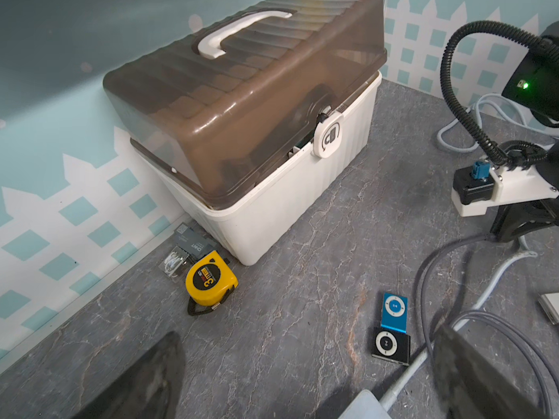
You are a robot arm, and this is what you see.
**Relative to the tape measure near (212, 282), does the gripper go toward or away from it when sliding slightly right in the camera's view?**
Away from

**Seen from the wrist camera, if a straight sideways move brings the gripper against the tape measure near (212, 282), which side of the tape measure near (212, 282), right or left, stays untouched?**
Left

